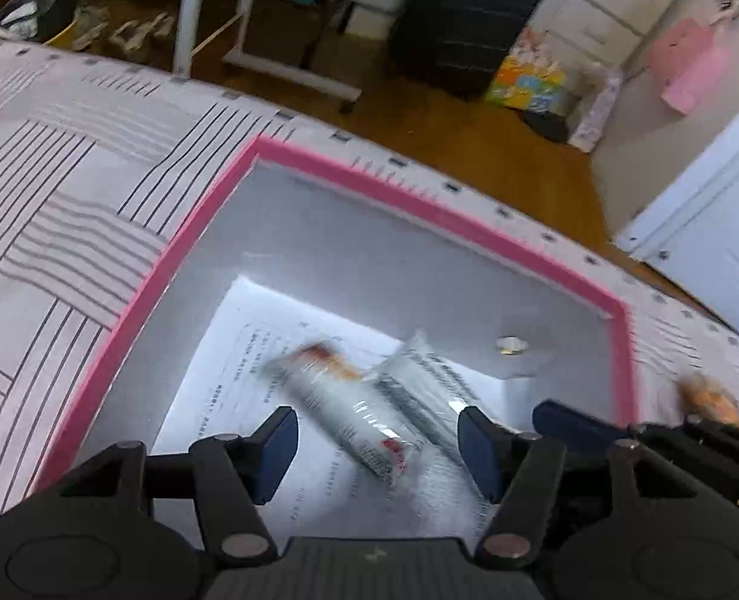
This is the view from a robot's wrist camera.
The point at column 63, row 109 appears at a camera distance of 0.286 m.
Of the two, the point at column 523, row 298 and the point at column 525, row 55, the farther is the point at column 525, row 55.
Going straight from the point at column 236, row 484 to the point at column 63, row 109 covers 0.368 m.
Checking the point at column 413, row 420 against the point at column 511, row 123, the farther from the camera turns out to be the point at column 511, row 123.
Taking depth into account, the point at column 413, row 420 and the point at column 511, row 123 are 1.446 m apart.
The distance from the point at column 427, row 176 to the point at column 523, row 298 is 0.208 m.
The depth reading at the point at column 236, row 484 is 0.079 m.
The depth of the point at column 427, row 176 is 0.395 m.
